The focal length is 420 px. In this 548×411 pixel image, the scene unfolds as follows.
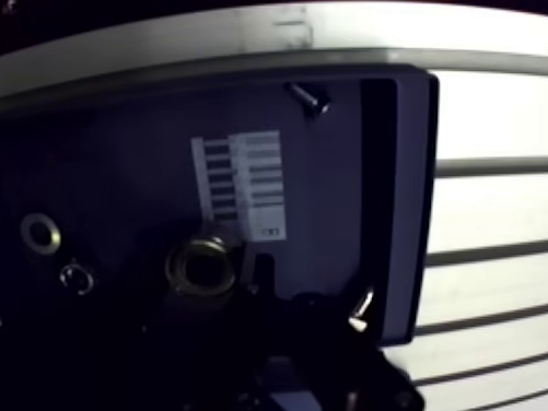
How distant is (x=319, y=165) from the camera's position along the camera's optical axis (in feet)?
0.563

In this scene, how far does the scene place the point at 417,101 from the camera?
0.453 feet

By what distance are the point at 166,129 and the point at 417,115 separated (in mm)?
97

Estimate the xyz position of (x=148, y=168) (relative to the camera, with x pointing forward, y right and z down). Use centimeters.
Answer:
(17.2, -5.3, -1.6)

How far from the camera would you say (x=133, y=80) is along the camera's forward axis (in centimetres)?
16.2

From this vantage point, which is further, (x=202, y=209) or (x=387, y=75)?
(x=202, y=209)

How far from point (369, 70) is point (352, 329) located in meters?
0.085

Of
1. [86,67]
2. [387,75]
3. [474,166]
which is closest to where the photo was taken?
[387,75]

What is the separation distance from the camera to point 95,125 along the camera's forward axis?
163mm

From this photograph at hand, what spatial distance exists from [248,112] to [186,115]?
25 millimetres

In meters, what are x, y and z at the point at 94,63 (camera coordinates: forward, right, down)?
(0.158, -0.075, -0.060)

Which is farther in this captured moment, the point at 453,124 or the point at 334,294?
the point at 334,294

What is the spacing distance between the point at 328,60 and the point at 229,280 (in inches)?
3.93

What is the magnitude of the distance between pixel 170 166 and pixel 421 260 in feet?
0.368

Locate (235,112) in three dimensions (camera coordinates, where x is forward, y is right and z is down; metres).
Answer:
(0.161, -0.015, -0.037)

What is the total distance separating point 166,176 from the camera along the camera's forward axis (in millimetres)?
173

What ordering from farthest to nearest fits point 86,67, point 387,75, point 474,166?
point 474,166 → point 86,67 → point 387,75

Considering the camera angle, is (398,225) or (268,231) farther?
(268,231)

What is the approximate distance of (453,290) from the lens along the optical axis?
211 mm

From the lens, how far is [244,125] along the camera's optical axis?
0.537 ft

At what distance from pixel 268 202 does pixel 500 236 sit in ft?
0.404

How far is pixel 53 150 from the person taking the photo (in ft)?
0.547

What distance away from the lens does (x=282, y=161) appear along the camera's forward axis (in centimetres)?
17.1
